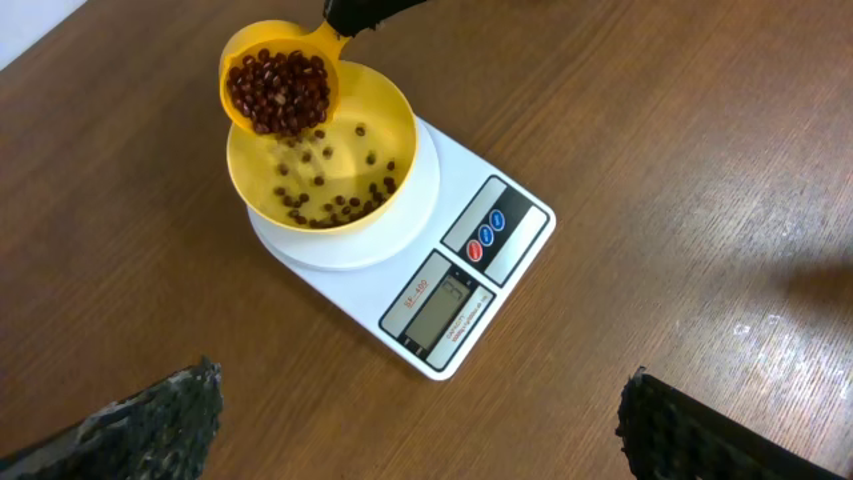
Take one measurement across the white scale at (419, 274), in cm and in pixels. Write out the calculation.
Physical size: about 15.1 cm
Edge pixels: (340, 307), (460, 146)
Apparent size = sqrt((460 - 340)^2 + (307 - 146)^2) = 201 px
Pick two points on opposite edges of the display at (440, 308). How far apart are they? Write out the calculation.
Physical size: about 5.0 cm
Edge pixels: (416, 341), (459, 283)
Apparent size = sqrt((459 - 416)^2 + (341 - 283)^2) = 72 px
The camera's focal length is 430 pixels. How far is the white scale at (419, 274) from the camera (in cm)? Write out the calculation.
Depth = focal length * physical size / apparent size = 430 * 15.1 / 201 = 32.3 cm
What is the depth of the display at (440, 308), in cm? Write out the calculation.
Depth = focal length * physical size / apparent size = 430 * 5.0 / 72 = 29.9 cm
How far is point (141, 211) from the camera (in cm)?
35.1
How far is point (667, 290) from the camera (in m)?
0.33
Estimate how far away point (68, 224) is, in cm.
34.8
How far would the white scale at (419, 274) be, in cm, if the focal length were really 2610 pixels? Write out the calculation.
Depth = focal length * physical size / apparent size = 2610 * 15.1 / 201 = 196.1 cm
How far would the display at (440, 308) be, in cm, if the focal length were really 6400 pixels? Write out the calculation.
Depth = focal length * physical size / apparent size = 6400 * 5.0 / 72 = 444.4 cm
